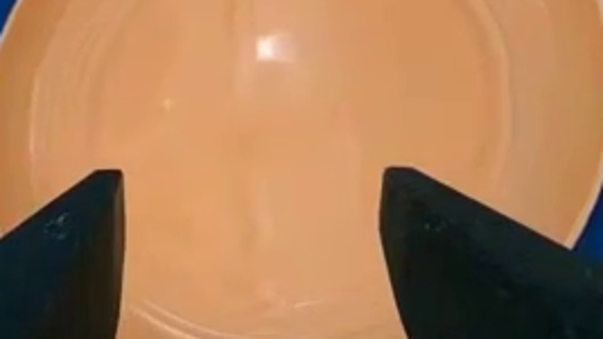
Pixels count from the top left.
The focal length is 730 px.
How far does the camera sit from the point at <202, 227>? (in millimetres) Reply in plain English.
It's about 295 mm away.
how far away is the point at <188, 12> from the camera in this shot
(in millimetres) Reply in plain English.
That's 318 mm.
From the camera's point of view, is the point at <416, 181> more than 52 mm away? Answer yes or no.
Yes
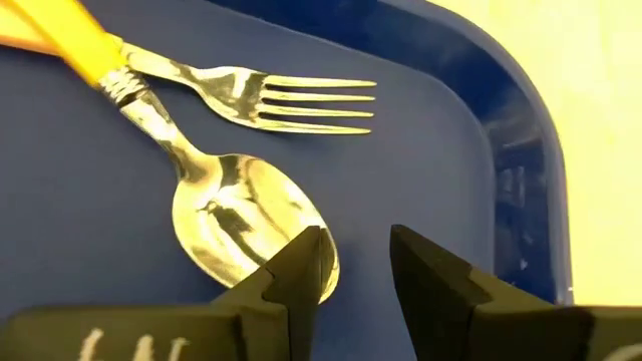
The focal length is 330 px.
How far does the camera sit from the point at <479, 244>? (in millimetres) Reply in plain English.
It's about 142 mm away.
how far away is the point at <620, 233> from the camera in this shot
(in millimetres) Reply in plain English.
That's 171 mm.
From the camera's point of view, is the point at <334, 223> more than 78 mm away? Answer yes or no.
Yes
